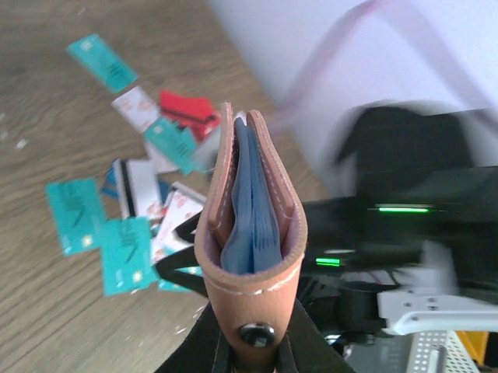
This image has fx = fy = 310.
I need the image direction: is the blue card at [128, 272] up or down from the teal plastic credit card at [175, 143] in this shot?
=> down
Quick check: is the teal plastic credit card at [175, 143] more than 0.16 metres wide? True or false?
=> False
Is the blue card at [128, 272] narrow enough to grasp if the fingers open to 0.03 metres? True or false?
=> False
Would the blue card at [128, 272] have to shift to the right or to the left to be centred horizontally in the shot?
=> right
